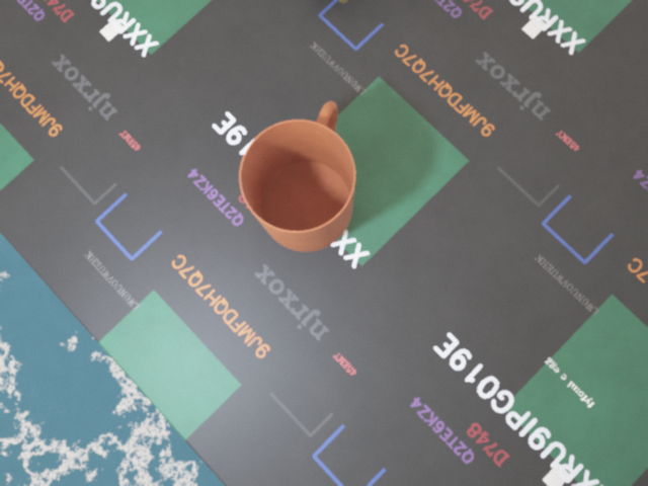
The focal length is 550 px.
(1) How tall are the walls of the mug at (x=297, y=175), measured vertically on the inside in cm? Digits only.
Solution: 11.6
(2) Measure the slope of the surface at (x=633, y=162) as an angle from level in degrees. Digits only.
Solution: 0
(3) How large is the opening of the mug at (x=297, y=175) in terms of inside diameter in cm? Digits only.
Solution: 9.7
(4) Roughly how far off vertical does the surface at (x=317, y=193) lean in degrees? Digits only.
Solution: 90
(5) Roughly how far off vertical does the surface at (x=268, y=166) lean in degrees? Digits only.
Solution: 0
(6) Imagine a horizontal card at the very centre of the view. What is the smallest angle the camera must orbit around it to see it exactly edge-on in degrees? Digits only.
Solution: 81
